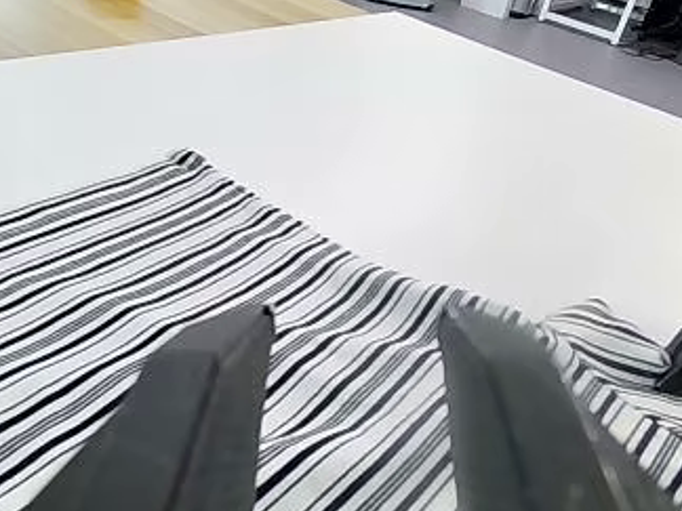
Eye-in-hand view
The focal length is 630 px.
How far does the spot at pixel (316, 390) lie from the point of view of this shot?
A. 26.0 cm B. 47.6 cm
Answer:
A
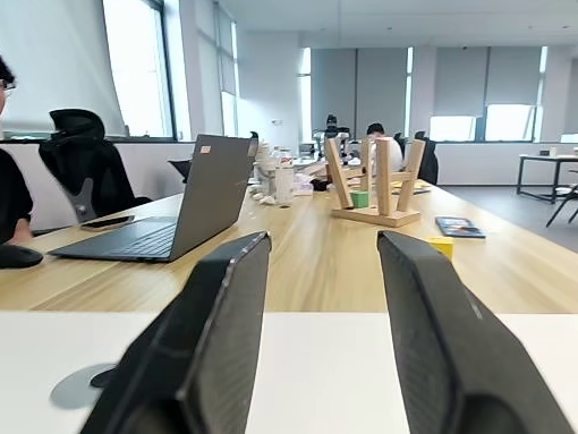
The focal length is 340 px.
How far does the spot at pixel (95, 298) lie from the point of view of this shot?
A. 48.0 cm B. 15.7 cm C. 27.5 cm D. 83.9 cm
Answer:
A
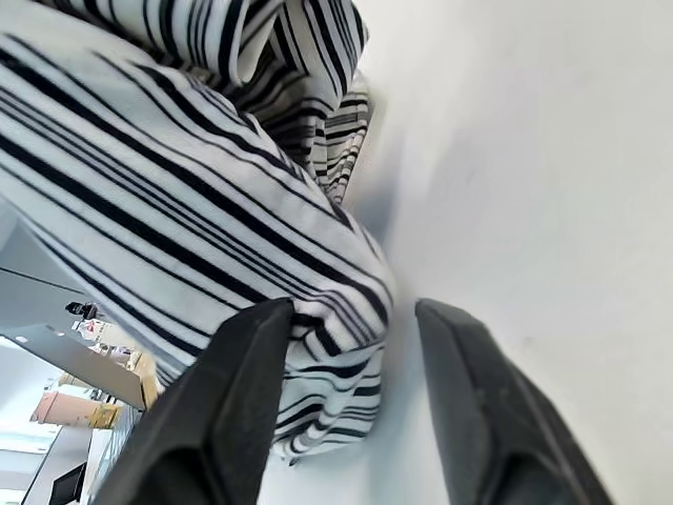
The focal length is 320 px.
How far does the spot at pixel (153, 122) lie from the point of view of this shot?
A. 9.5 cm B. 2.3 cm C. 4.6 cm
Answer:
A
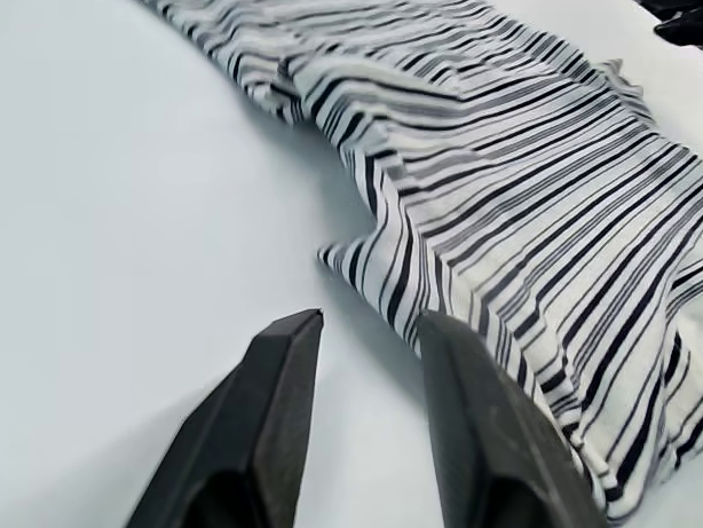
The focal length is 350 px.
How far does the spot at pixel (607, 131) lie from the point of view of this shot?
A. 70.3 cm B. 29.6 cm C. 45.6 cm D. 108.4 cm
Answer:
B
